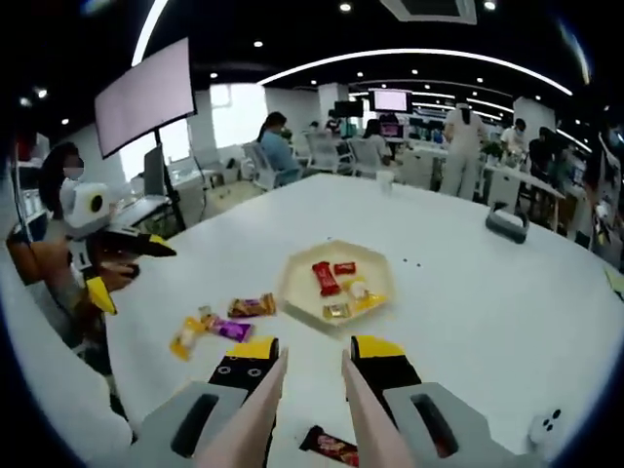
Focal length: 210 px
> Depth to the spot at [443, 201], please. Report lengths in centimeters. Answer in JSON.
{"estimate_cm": 73.0}
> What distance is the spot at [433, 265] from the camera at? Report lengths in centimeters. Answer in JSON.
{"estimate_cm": 41.5}
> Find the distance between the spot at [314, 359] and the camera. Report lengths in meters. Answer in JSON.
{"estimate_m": 0.266}
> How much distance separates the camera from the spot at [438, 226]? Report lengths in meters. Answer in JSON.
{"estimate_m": 0.561}
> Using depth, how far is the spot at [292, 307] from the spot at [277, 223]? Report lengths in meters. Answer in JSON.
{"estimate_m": 0.346}
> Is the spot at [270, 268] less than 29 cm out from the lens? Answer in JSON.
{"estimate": false}
